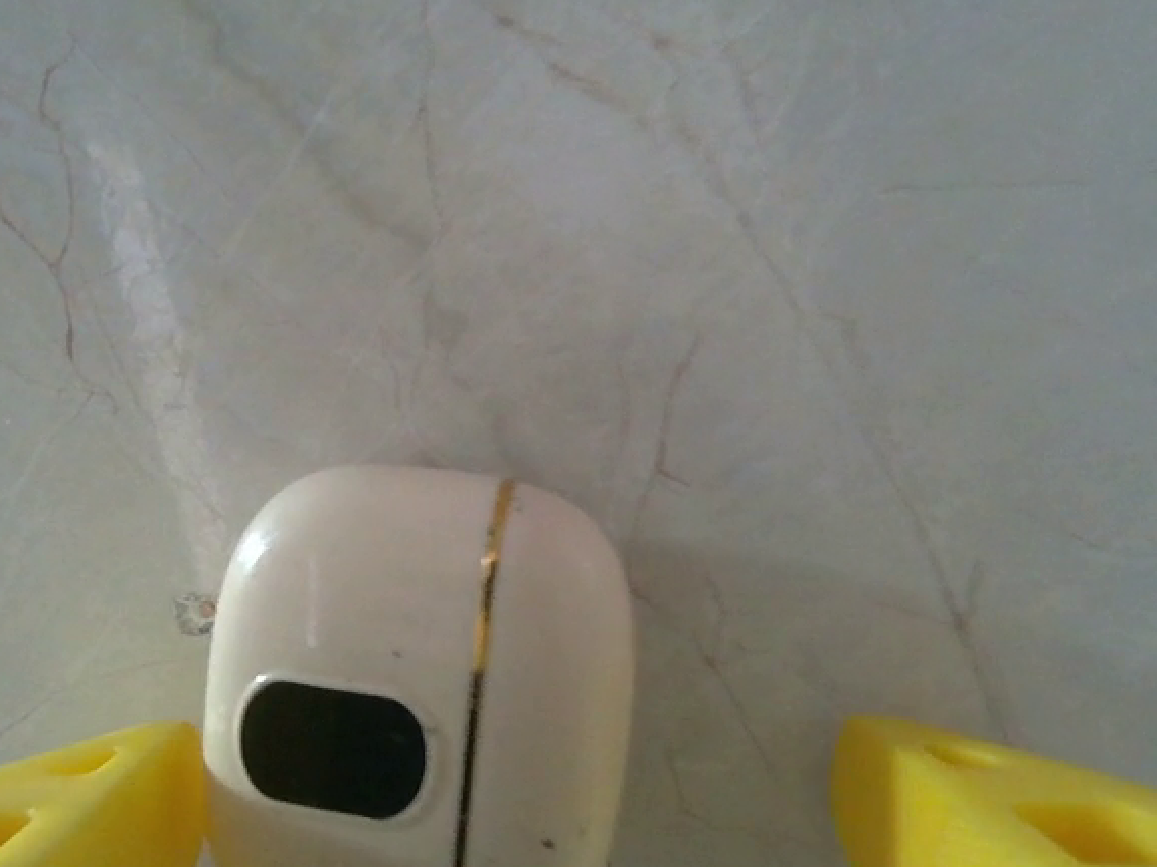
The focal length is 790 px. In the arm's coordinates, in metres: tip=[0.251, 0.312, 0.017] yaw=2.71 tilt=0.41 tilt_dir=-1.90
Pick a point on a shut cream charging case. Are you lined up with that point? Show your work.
Shut cream charging case: pixel (423, 705)
Going straight down, the gripper lands at: (516, 763)
Offset right in the image ~ -0.008 m
Offset up in the image ~ 0.014 m
Image right, in the arm's axes = (cos(yaw), sin(yaw)) = (cos(2.71), sin(2.71)) = (-0.908, 0.418)
Image up, in the arm's axes = (-sin(yaw), cos(yaw)) = (-0.418, -0.908)
Move = offset right * image right + offset up * image up = -0.008 * (-0.908, 0.418) + 0.014 * (-0.418, -0.908) = (0.001, -0.016) m
Target = tip + move = (0.251, 0.312) + (0.001, -0.016) = (0.252, 0.296) m
Length of the move = sqrt(0.001**2 + (-0.016)**2) = 0.016 m
Lined up (within 0.02 m)? 0.016 < 0.02, so yes
